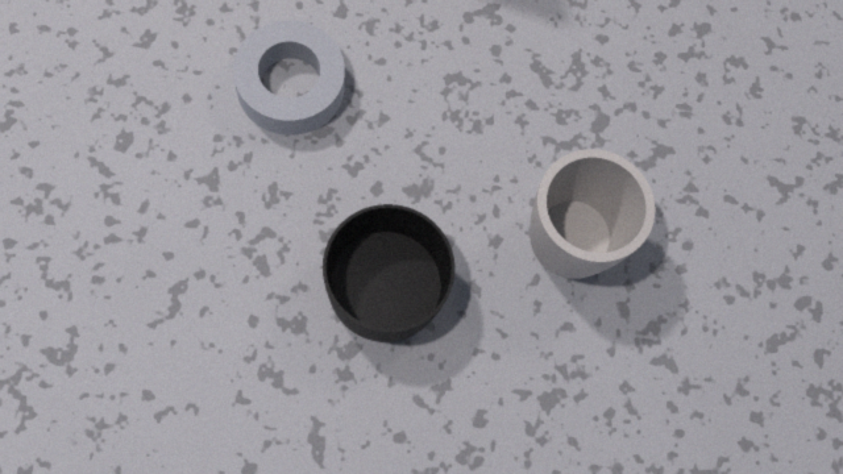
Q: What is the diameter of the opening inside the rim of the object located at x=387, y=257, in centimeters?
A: about 6 cm
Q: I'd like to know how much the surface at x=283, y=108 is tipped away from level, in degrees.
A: about 0 deg
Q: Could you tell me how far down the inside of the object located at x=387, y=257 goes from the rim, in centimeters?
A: about 3 cm
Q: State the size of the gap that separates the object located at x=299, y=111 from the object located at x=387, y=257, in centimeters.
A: about 6 cm
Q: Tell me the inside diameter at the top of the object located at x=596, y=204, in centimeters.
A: about 5 cm
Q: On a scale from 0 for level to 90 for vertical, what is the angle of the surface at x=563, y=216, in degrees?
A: about 0 deg
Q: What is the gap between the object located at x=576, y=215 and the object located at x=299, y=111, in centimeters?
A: about 11 cm
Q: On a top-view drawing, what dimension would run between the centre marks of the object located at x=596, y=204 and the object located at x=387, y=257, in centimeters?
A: about 10 cm
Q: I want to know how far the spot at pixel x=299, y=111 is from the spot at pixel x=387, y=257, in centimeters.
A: about 9 cm
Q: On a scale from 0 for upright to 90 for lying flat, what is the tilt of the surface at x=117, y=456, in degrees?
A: about 90 deg
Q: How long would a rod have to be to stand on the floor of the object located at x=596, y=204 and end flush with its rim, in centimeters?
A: about 5 cm
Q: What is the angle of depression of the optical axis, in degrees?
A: about 72 deg
